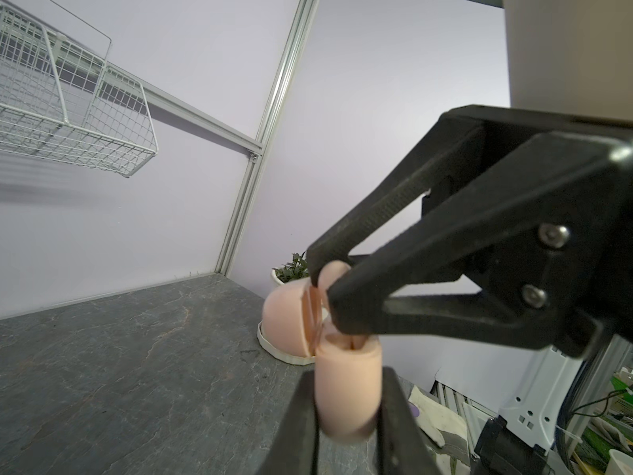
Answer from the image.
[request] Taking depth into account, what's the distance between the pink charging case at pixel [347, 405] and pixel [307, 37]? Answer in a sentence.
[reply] I'd say 954 mm.
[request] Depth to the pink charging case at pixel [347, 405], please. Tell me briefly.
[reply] Looks like 71 mm.
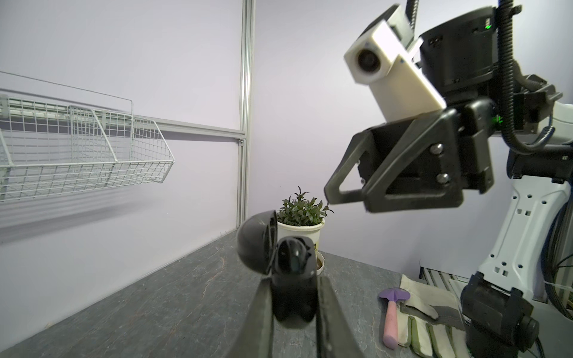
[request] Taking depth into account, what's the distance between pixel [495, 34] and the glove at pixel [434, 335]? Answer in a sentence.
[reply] I'd say 487 mm.
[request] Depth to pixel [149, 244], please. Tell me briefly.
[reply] Looks like 567 mm.
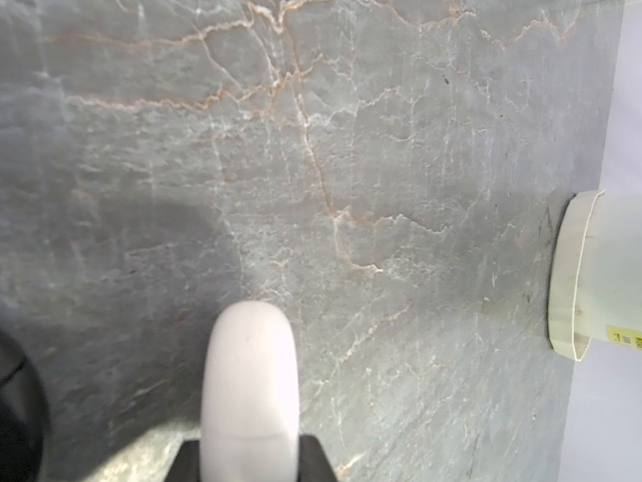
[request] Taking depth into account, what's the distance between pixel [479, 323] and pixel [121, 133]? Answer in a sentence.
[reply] I'd say 256 mm.
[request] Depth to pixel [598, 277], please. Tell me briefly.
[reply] Looks like 406 mm.
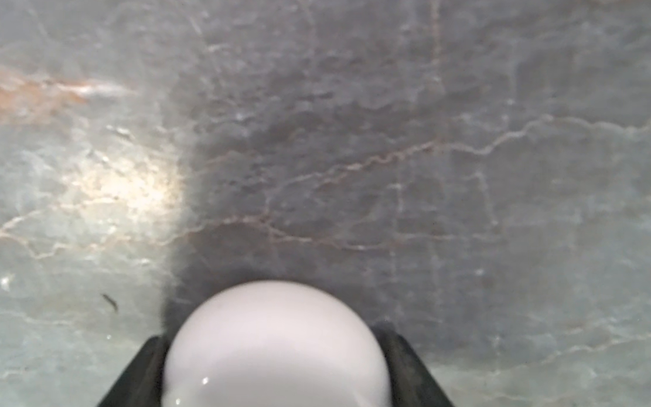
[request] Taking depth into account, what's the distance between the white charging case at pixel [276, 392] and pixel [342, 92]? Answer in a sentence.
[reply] I'd say 56 mm.
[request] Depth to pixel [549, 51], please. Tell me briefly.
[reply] Looks like 71 mm.
